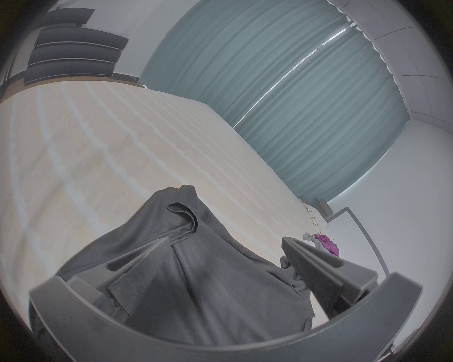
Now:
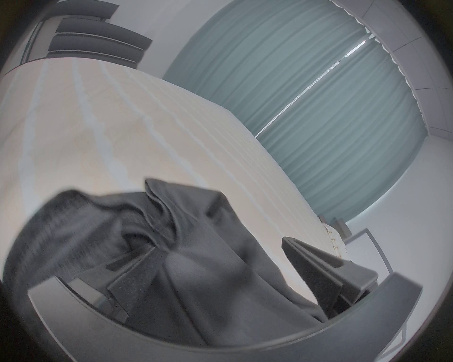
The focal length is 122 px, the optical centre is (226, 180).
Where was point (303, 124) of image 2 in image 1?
[279, 112]
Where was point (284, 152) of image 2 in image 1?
[263, 140]
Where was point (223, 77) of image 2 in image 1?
[200, 70]
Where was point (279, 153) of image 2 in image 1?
[258, 141]
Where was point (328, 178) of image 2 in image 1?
[306, 162]
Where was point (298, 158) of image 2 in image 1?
[276, 144]
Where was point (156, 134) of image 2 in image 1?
[140, 145]
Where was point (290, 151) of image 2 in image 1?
[269, 138]
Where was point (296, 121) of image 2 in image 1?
[273, 109]
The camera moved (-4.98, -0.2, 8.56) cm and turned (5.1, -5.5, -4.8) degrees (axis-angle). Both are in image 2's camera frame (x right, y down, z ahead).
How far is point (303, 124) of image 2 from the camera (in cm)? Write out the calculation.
Match in image 1: (279, 112)
Lens distortion: too large to triangulate
Depth ≈ 108.5 cm
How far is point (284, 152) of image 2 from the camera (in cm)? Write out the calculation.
Match in image 1: (263, 140)
Lens distortion: too large to triangulate
Depth ≈ 125.7 cm
